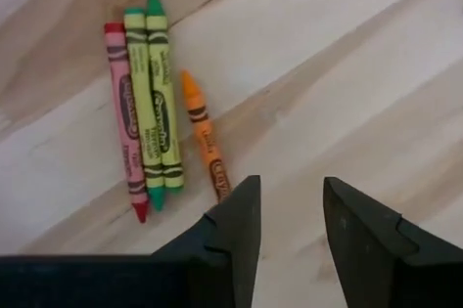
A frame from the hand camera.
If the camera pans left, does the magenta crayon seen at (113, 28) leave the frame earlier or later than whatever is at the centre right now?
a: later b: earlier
a

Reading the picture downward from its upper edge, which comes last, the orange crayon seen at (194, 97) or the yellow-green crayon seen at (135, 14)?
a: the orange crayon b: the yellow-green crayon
a

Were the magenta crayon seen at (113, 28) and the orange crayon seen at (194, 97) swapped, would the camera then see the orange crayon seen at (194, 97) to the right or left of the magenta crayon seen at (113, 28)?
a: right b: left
b

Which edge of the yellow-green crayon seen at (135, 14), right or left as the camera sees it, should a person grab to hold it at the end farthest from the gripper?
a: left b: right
a

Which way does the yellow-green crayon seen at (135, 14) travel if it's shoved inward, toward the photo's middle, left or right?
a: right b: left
a

